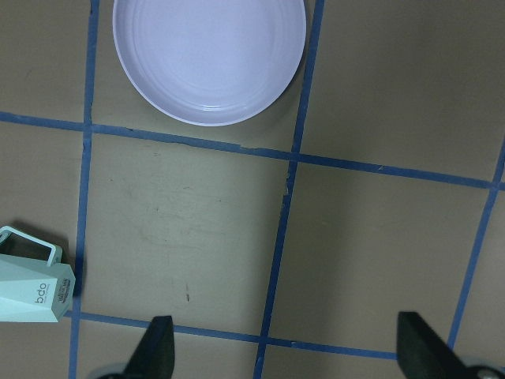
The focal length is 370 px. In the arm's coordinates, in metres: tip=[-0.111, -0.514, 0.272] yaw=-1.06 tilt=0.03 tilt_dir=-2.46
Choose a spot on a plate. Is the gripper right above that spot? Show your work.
Plate: pixel (211, 62)
Where the gripper would land: (265, 204)
Offset right in the image ≈ -0.056 m
Offset up in the image ≈ 0.163 m
Image right, in the arm's axes = (cos(yaw), sin(yaw)) = (cos(-1.06), sin(-1.06)) = (0.489, -0.872)
Image up, in the arm's axes = (-sin(yaw), cos(yaw)) = (0.872, 0.489)
Move = offset right · image right + offset up · image up = -0.056 · (0.489, -0.872) + 0.163 · (0.872, 0.489) = (0.115, 0.129) m
Goal = tip + move = (-0.111, -0.514) + (0.115, 0.129) = (0.004, -0.385) m
Distance to move = √(0.115² + 0.129²) = 0.173 m
Lined up (within 0.02 m)? 0.173 ≥ 0.02, so no
